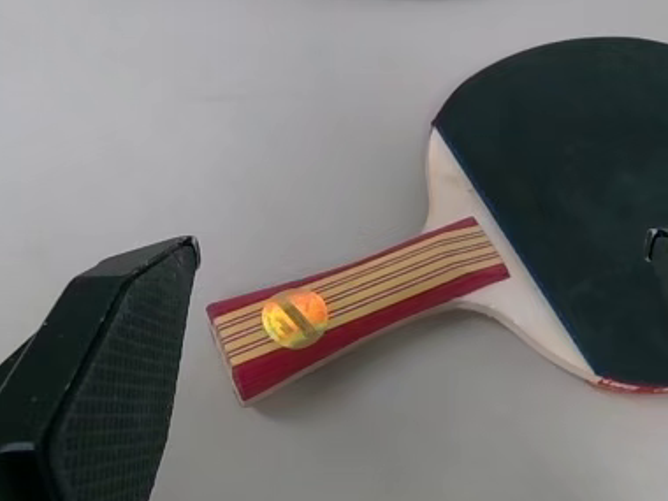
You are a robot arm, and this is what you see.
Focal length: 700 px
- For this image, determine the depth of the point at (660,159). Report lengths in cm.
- 24 centimetres.
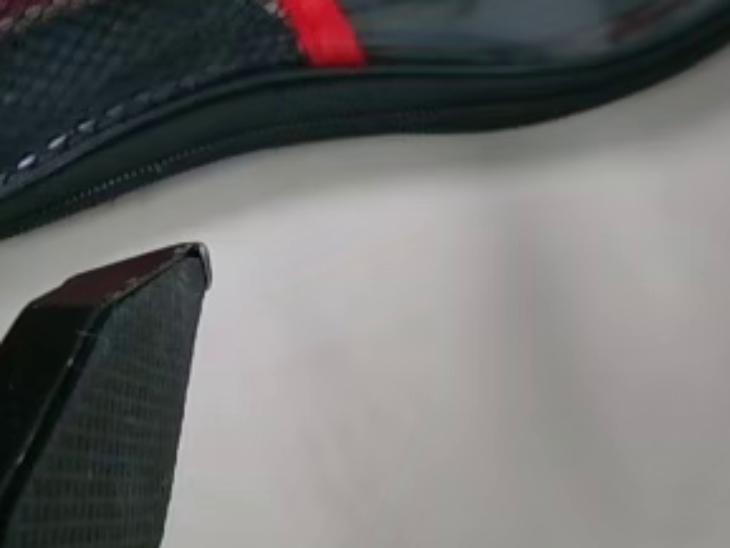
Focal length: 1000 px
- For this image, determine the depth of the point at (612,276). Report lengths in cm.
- 20 centimetres.
